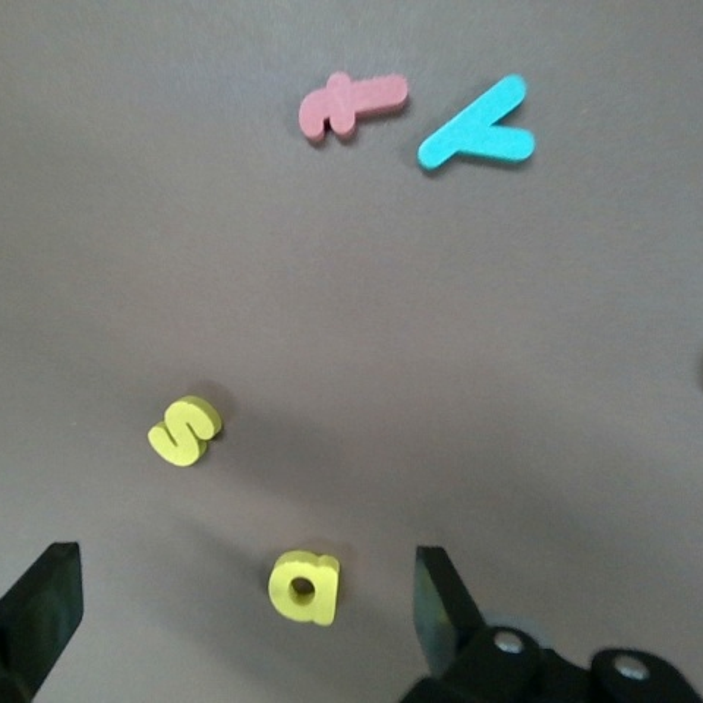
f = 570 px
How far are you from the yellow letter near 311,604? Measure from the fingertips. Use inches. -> 2.2 inches
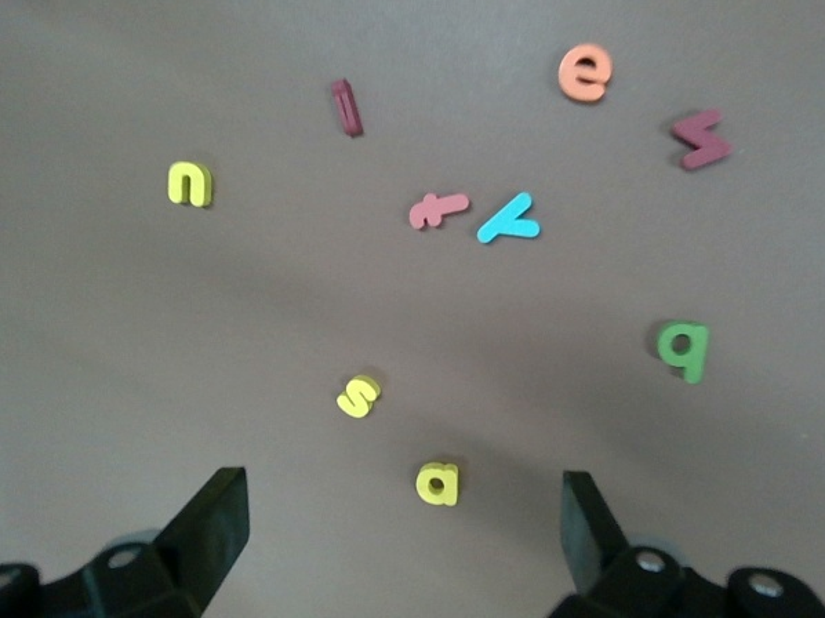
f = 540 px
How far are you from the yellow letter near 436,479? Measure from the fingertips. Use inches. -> 7.0 inches
